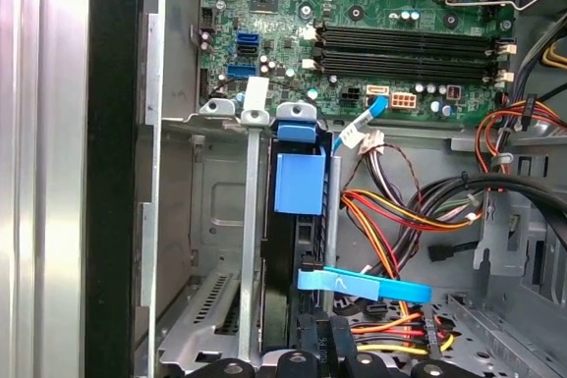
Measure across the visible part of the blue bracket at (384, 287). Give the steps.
Actual span ≈ 6.0 cm
Edge pixels: (297, 275), (431, 295)
Span in pixels = √((431 − 297)² + (295 − 275)²) = 135 px
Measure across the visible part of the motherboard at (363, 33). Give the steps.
Actual span ≈ 24.3 cm
Edge pixels: (198, 33), (510, 33)
Span in pixels = 510 − 198 = 312 px
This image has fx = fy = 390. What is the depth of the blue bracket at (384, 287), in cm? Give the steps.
Depth = focal length × actual span ÷ span in pixels = 390 × 6.0 ÷ 135 = 17.3 cm
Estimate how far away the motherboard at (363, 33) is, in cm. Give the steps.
Depth = focal length × actual span ÷ span in pixels = 390 × 24.3 ÷ 312 = 30.4 cm
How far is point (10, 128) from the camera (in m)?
0.32
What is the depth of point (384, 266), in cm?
25.6
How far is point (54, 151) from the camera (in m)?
0.33
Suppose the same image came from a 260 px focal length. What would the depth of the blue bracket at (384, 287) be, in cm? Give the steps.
Depth = focal length × actual span ÷ span in pixels = 260 × 6.0 ÷ 135 = 11.6 cm
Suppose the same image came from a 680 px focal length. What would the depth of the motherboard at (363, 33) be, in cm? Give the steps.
Depth = focal length × actual span ÷ span in pixels = 680 × 24.3 ÷ 312 = 53.0 cm
